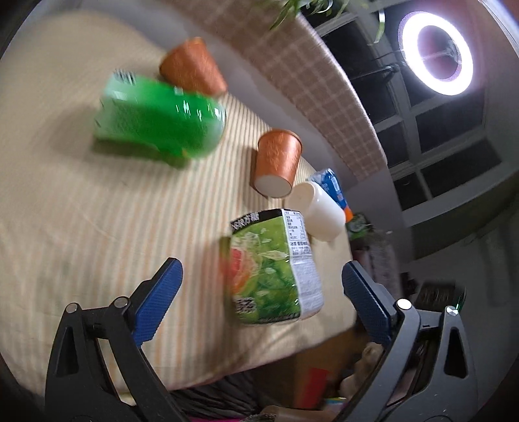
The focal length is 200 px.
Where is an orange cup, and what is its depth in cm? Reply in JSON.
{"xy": [280, 148], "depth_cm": 26.8}
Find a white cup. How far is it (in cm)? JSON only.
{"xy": [325, 218], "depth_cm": 29.8}
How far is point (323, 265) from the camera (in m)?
0.370
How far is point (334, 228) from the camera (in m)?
0.316
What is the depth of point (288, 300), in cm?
14.1
